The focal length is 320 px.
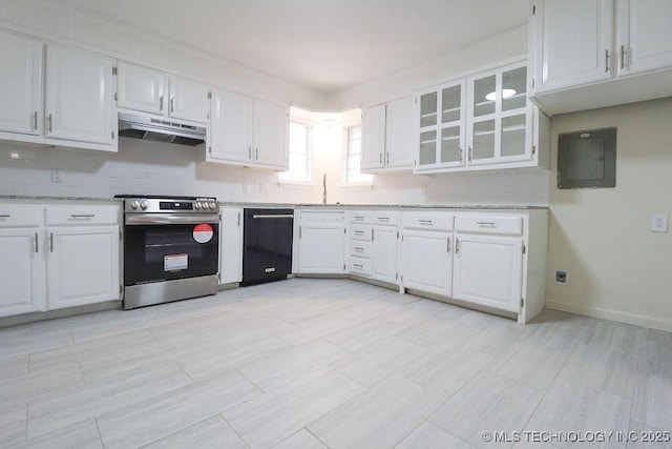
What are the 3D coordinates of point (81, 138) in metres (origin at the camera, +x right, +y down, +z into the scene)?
(-2.10, -0.71, 2.68)

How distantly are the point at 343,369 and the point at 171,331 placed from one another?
1259 millimetres

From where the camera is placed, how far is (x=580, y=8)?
220cm

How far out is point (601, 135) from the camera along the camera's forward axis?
262cm

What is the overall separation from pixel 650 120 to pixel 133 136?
14.2 feet

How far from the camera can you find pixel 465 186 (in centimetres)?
340

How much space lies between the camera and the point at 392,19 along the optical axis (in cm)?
284

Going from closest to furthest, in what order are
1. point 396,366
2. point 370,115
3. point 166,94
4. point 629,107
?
1. point 396,366
2. point 629,107
3. point 166,94
4. point 370,115

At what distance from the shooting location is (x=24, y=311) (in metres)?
2.27

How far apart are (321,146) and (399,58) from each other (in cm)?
174

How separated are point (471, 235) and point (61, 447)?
2.72 metres

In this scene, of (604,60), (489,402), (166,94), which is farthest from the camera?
(166,94)

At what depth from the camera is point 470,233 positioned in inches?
107

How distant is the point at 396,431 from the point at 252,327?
1.34 m

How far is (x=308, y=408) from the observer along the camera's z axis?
4.52 feet

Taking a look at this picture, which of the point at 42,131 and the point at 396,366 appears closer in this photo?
the point at 396,366

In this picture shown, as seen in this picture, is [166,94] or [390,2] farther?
[166,94]

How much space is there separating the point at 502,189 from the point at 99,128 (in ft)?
12.1

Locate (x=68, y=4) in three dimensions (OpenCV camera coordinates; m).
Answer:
(-2.24, -1.84, 2.72)

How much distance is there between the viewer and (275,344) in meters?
2.02

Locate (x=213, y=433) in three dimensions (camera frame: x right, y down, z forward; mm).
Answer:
(-457, 781, 1214)

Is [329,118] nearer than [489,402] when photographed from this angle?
No

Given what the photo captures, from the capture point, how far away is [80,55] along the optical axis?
8.72 feet
